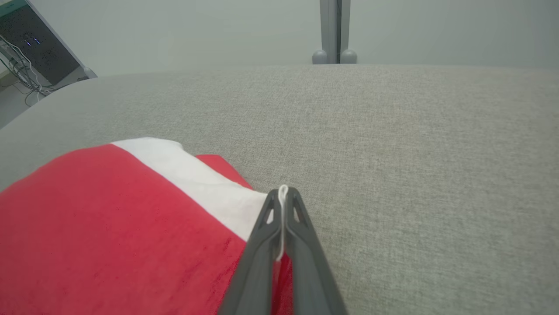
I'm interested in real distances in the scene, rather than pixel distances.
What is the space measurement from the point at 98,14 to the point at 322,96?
87.3 cm

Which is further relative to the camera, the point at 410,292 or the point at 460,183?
the point at 460,183

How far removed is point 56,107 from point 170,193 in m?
0.379

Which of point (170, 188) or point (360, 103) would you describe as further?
point (360, 103)

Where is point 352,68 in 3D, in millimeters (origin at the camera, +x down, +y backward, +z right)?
(-125, -252, 88)

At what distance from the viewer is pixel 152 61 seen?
0.753 meters

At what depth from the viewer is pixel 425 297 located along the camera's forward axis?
98mm

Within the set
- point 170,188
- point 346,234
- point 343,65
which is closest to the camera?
point 346,234

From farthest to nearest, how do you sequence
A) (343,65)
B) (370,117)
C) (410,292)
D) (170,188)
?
(343,65) → (370,117) → (170,188) → (410,292)

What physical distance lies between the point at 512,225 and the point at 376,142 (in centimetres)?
9.0

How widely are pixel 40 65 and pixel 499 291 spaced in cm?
245.6

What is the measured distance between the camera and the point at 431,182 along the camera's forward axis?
134 millimetres

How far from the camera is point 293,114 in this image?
20.2 cm

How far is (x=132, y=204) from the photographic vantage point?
14.2 cm

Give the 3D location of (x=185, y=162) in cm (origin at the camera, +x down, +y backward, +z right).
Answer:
(-0.9, -15.9, -6.8)

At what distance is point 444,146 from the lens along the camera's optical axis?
0.492 ft

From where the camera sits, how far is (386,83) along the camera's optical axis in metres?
0.216

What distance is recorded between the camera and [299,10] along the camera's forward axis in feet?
1.630

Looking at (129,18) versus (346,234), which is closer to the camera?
(346,234)

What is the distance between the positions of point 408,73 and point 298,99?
12.1 centimetres

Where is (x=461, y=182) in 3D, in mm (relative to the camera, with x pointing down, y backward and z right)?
(5, -130, 114)

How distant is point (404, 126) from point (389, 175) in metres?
0.054

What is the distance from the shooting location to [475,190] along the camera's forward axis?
0.125 meters
